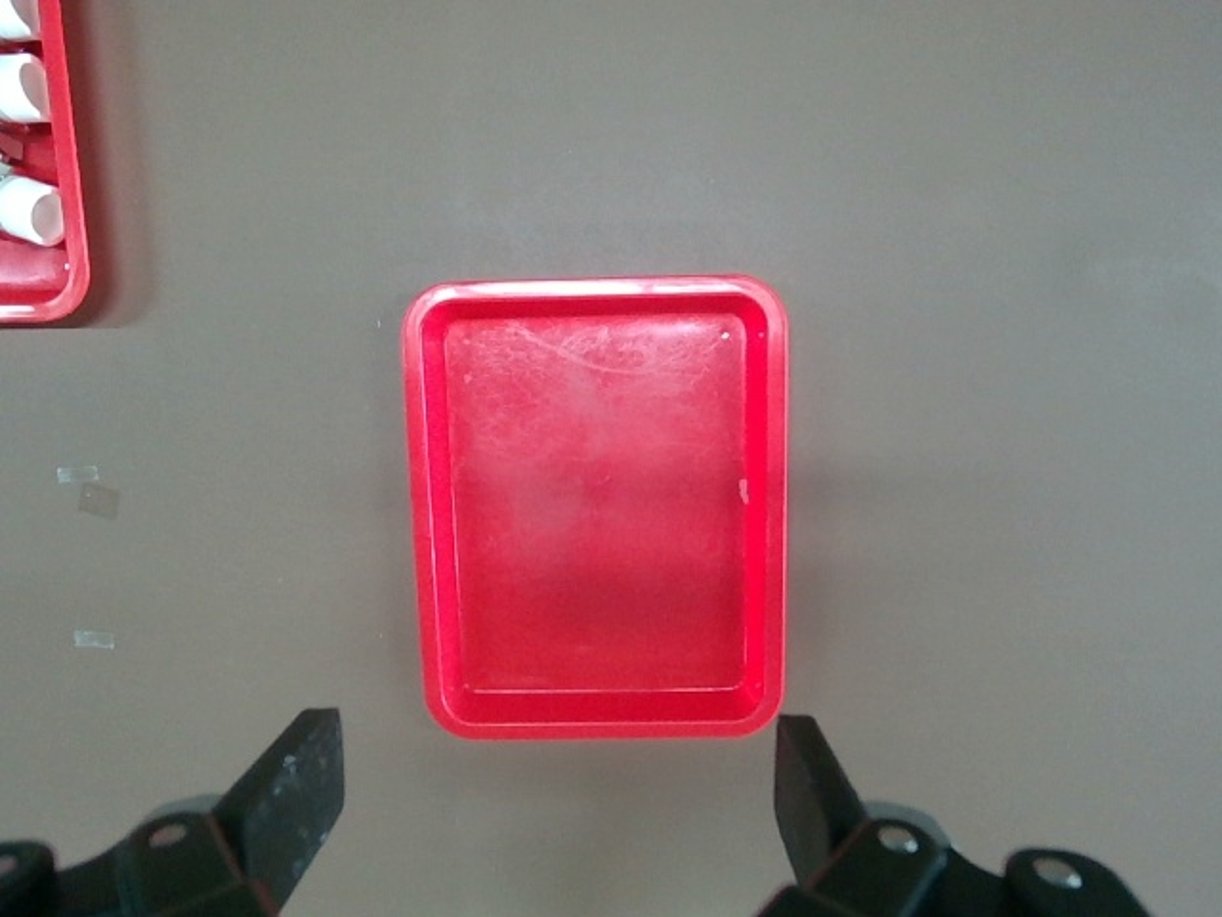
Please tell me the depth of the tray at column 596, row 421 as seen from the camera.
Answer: Maybe 545mm.
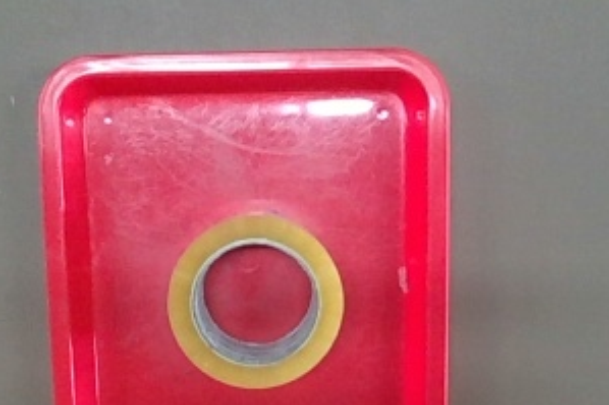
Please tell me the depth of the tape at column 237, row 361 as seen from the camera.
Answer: Maybe 506mm.
